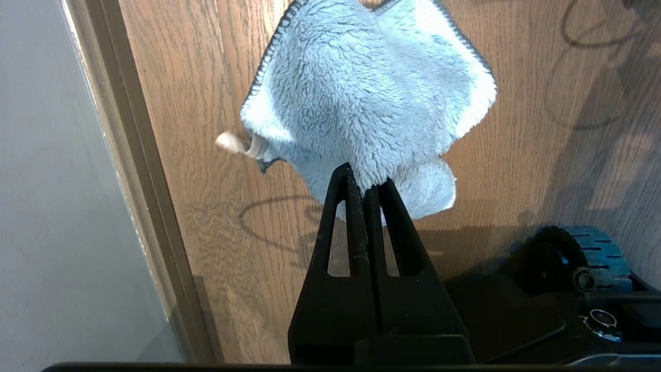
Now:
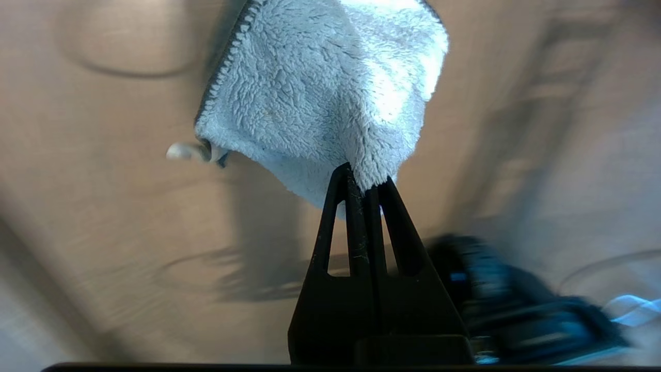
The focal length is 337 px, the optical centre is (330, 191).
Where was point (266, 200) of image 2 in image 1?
hidden
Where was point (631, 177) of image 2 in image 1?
out of view
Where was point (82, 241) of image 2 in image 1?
[197, 169]
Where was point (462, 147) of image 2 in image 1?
[569, 113]
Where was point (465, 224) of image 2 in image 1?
[573, 217]
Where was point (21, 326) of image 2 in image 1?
[141, 226]
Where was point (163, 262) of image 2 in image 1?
[257, 205]
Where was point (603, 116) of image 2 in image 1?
out of view
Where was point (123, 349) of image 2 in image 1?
[205, 302]
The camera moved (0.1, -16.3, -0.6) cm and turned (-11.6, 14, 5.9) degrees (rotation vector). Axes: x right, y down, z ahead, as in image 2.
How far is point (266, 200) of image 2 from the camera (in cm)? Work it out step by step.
Same point in image 1: hidden, so can't triangulate
Depth by eye ≈ 45.4 cm
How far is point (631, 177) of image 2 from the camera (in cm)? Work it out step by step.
Same point in image 1: out of view, so can't triangulate
Depth by eye ≈ 59.6 cm
